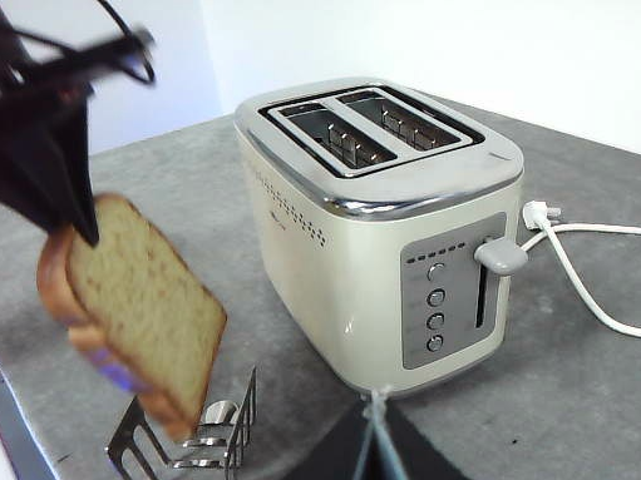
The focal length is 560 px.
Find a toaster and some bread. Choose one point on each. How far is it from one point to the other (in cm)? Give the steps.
Toaster: at (383, 194), depth: about 33.9 cm
Bread: at (132, 306), depth: about 31.4 cm
Gap across the image: about 15.4 cm
Depth gap = 33.9 - 31.4 = 2.5 cm
Total distance = sqrt(gap across the image^2 + depth gap^2) = sqrt(15.4^2 + 2.5^2) = 15.6 cm
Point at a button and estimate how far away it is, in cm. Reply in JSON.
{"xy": [437, 320], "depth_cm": 39.5}
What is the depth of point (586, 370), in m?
0.468
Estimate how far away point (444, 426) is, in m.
0.427
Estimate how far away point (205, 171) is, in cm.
79.7
